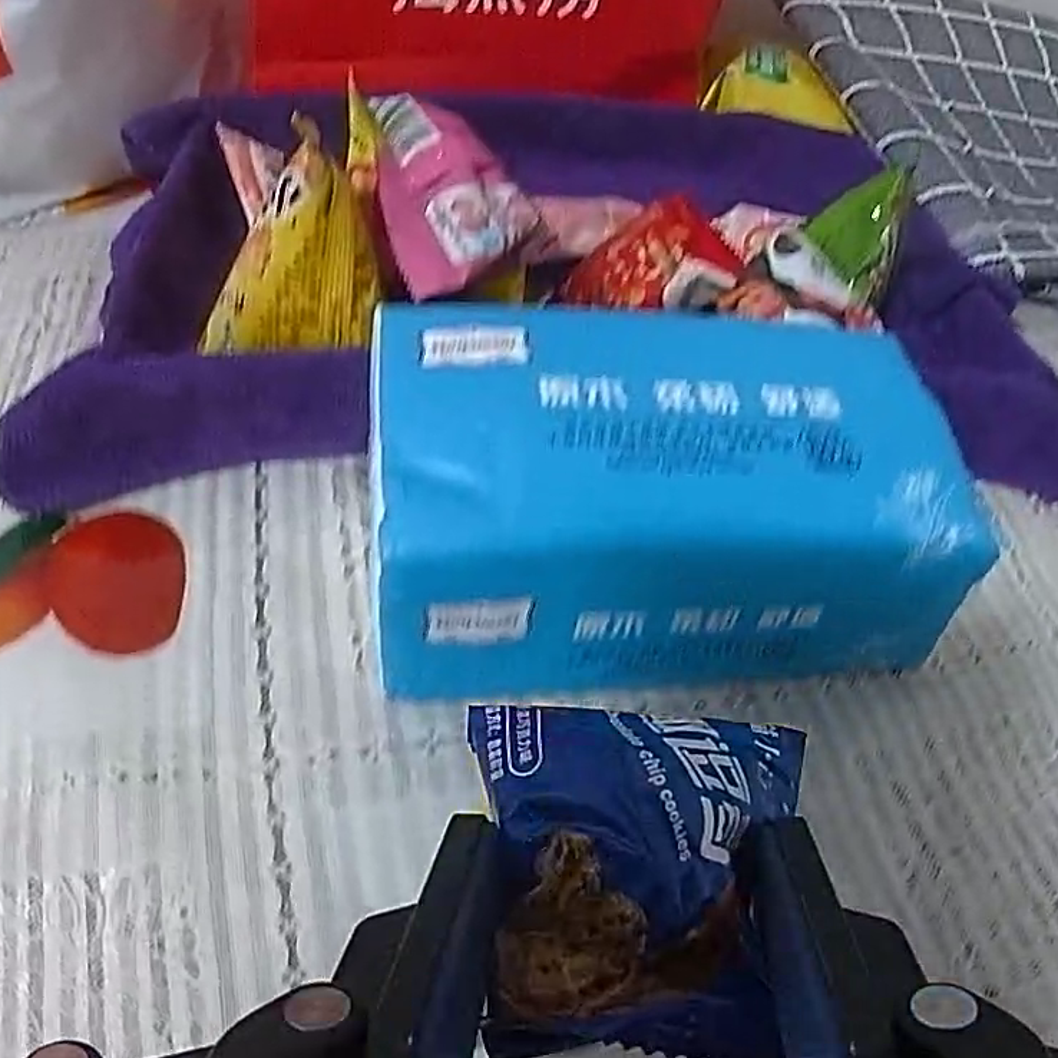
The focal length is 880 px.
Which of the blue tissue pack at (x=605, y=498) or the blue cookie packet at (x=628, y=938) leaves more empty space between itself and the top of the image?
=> The blue cookie packet.
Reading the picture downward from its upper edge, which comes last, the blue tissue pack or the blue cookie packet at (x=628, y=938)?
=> The blue cookie packet.
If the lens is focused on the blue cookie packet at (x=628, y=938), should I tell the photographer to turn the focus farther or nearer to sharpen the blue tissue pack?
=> Farther.
